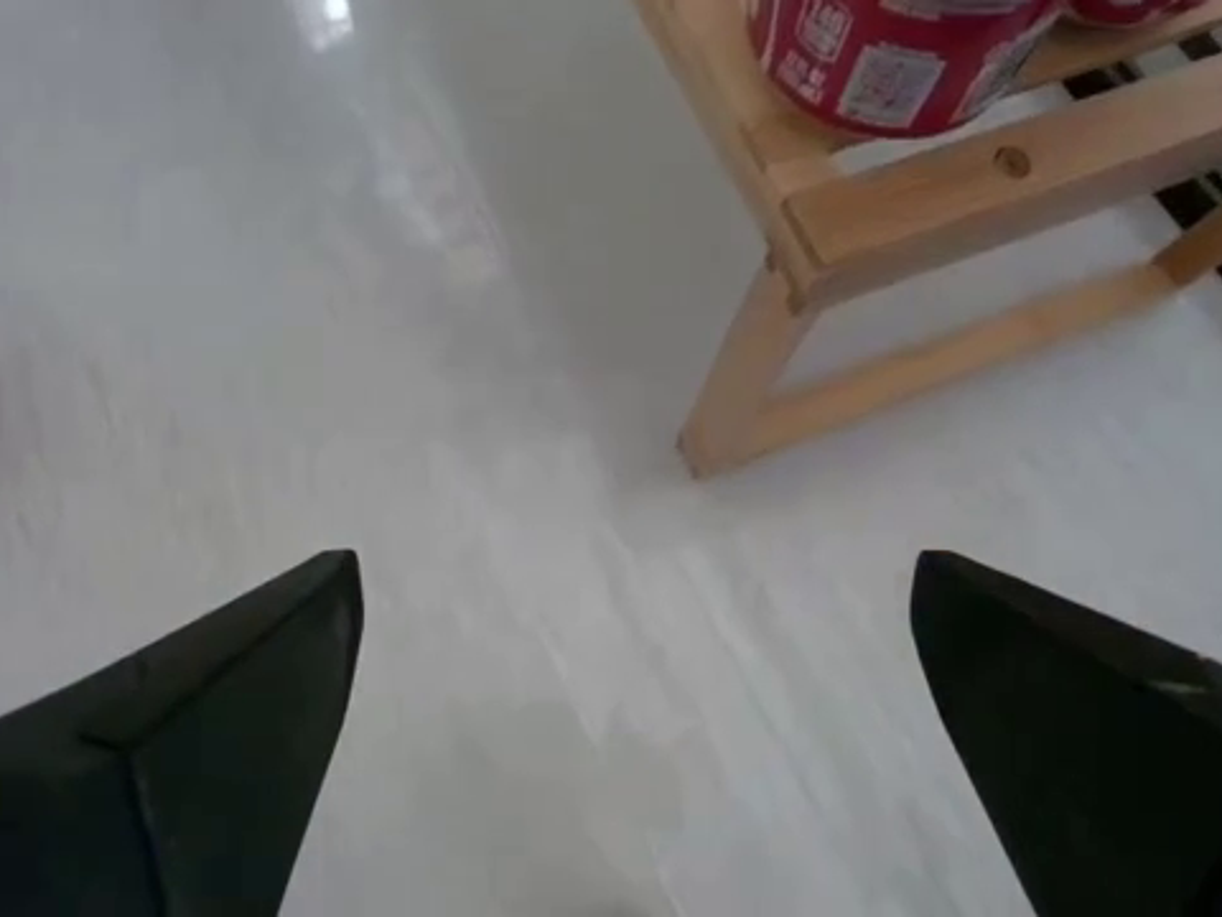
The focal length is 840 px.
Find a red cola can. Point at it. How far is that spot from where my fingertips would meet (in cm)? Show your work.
Where the fingertips would meet: at (646, 601), depth ≈ 10.9 cm
Red cola can: at (892, 67), depth ≈ 17.2 cm
Ahead = object depth - fingertip depth = 17.2 - 10.9 = 6.3 cm
Right of the fingertips ≈ 5.8 cm
Down from the fingertips ≈ -10.0 cm
Straight-line distance = sqrt(ahead^2 + right^2 + down^2) = sqrt(6.3^2 + 5.8^2 + (-10.0)^2) = 13.2 cm
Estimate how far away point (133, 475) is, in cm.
34.5
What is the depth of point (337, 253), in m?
0.38
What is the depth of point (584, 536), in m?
0.34
